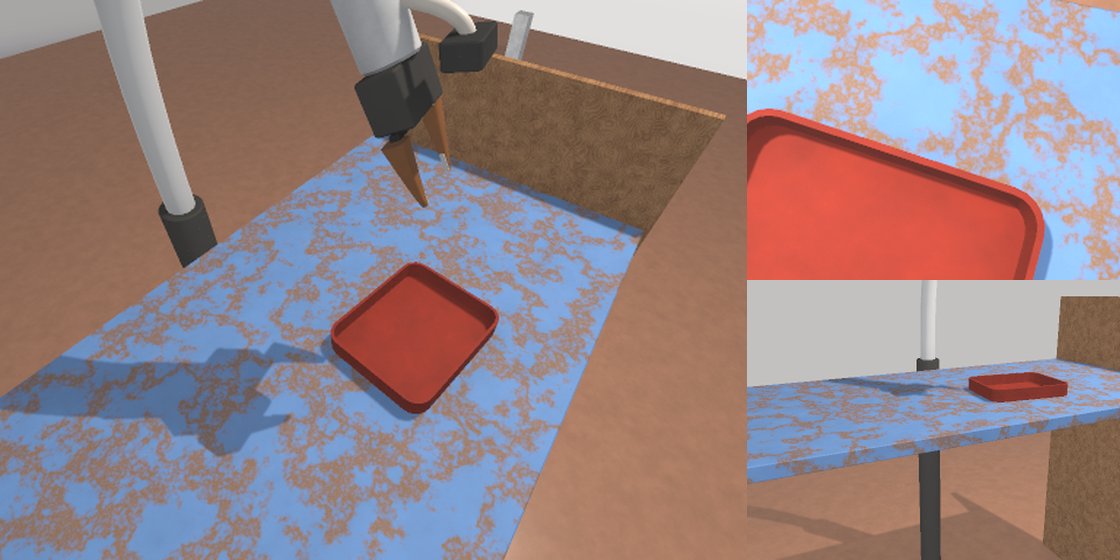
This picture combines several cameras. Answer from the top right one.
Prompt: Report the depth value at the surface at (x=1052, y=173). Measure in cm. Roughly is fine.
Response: About 45 centimeters.

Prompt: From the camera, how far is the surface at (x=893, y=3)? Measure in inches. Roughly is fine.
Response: About 18 inches.

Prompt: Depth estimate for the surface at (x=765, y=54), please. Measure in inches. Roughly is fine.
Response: About 17 inches.

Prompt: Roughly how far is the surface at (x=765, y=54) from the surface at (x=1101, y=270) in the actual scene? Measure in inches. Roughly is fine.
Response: About 12 inches.

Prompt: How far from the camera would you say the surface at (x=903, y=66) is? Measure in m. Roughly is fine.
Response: About 0.45 meters.

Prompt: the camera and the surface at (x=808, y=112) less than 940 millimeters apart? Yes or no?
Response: Yes.

